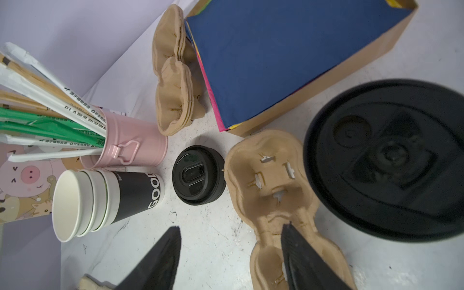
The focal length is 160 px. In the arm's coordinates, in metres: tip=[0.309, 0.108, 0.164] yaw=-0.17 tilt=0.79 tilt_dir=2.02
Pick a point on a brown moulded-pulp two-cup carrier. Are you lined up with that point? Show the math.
Brown moulded-pulp two-cup carrier: pixel (274, 199)
Going straight down, the gripper lands at: (283, 199)
Gap right in the image ≈ -0.013 m
Gap up in the image ≈ -0.002 m
Image right, in the arm's axes = (cos(yaw), sin(yaw)) = (cos(-0.17), sin(-0.17)) = (0.986, -0.169)
Image up, in the arm's axes = (-sin(yaw), cos(yaw)) = (0.169, 0.986)
Move = gap right × image right + gap up × image up = -0.013 × (0.986, -0.169) + (-0.002) × (0.169, 0.986) = (-0.013, 0.000) m
New position = tip + move = (0.309, 0.108) + (-0.013, 0.000) = (0.296, 0.108) m
Distance to move = √((-0.013)² + 0.000²) = 0.013 m
Lined up (within 0.02 m)? 0.013 < 0.02, so yes
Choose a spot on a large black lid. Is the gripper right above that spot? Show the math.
Large black lid: pixel (384, 151)
Going straight down, the gripper lands at: (283, 199)
Gap right in the image ≈ 0.079 m
Gap up in the image ≈ 0.045 m
Image right, in the arm's axes = (cos(yaw), sin(yaw)) = (cos(-0.17), sin(-0.17)) = (0.986, -0.169)
Image up, in the arm's axes = (-sin(yaw), cos(yaw)) = (0.169, 0.986)
Move = gap right × image right + gap up × image up = 0.079 × (0.986, -0.169) + 0.045 × (0.169, 0.986) = (0.085, 0.031) m
New position = tip + move = (0.309, 0.108) + (0.085, 0.031) = (0.394, 0.139) m
Distance to move = √(0.085² + 0.031²) = 0.090 m
Lined up (within 0.02 m)? 0.090 ≥ 0.02, so no
